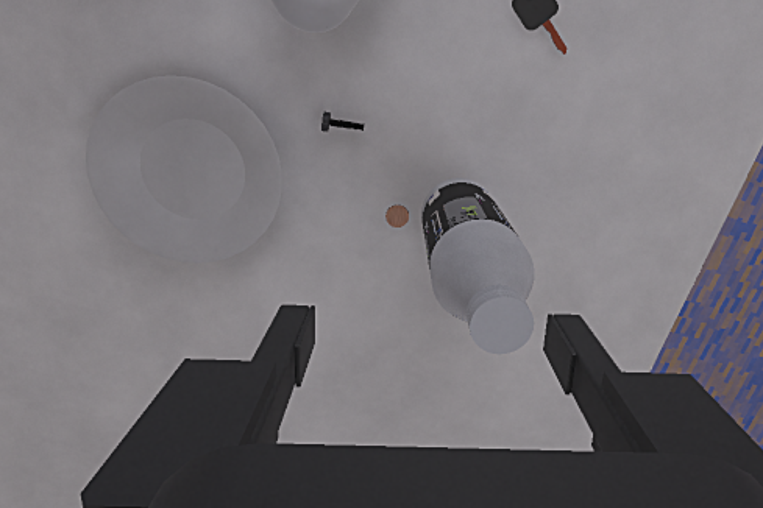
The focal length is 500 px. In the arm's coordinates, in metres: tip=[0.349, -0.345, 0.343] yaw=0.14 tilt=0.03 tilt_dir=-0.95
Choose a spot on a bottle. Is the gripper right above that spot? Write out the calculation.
Bottle: at (478, 265)
Where the gripper would land: (409, 154)
Gap right in the image ≈ 0.033 m
Gap up in the image ≈ -0.029 m
Image right, in the arm's axes = (cos(yaw), sin(yaw)) = (cos(0.14), sin(0.14)) = (0.990, 0.140)
Image up, in the arm's axes = (-sin(yaw), cos(yaw)) = (-0.140, 0.990)
Move = gap right × image right + gap up × image up = 0.033 × (0.990, 0.140) + (-0.029) × (-0.140, 0.990) = (0.037, -0.024) m
Target = tip + move = (0.349, -0.345) + (0.037, -0.024) = (0.386, -0.369) m
Distance to move = √(0.037² + (-0.024)²) = 0.044 m
Lined up (within 0.02 m)? 0.044 ≥ 0.02, so no
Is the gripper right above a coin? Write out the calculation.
Coin: at (397, 215)
Where the gripper would land: (409, 154)
Gap right in the image ≈ -0.008 m
Gap up in the image ≈ -0.049 m
Image right, in the arm's axes = (cos(yaw), sin(yaw)) = (cos(0.14), sin(0.14)) = (0.990, 0.140)
Image up, in the arm's axes = (-sin(yaw), cos(yaw)) = (-0.140, 0.990)
Move = gap right × image right + gap up × image up = -0.008 × (0.990, 0.140) + (-0.049) × (-0.140, 0.990) = (-0.001, -0.050) m
Target = tip + move = (0.349, -0.345) + (-0.001, -0.050) = (0.348, -0.395) m
Distance to move = √((-0.001)² + (-0.050)²) = 0.050 m
Lined up (within 0.02 m)? 0.050 ≥ 0.02, so no
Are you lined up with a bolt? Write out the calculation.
Bolt: at (337, 123)
Where the gripper would land: (409, 154)
Gap right in the image ≈ -0.053 m
Gap up in the image ≈ 0.023 m
Image right, in the arm's axes = (cos(yaw), sin(yaw)) = (cos(0.14), sin(0.14)) = (0.990, 0.140)
Image up, in the arm's axes = (-sin(yaw), cos(yaw)) = (-0.140, 0.990)
Move = gap right × image right + gap up × image up = -0.053 × (0.990, 0.140) + 0.023 × (-0.140, 0.990) = (-0.056, 0.015) m
Target = tip + move = (0.349, -0.345) + (-0.056, 0.015) = (0.293, -0.330) m
Distance to move = √((-0.056)² + 0.015²) = 0.058 m
Lined up (within 0.02 m)? 0.058 ≥ 0.02, so no
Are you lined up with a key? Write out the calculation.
Key: at (539, 10)
Where the gripper would land: (409, 154)
Gap right in the image ≈ 0.088 m
Gap up in the image ≈ 0.108 m
Image right, in the arm's axes = (cos(yaw), sin(yaw)) = (cos(0.14), sin(0.14)) = (0.990, 0.140)
Image up, in the arm's axes = (-sin(yaw), cos(yaw)) = (-0.140, 0.990)
Move = gap right × image right + gap up × image up = 0.088 × (0.990, 0.140) + 0.108 × (-0.140, 0.990) = (0.072, 0.119) m
Target = tip + move = (0.349, -0.345) + (0.072, 0.119) = (0.421, -0.226) m
Distance to move = √(0.072² + 0.119²) = 0.139 m
Lined up (within 0.02 m)? 0.139 ≥ 0.02, so no
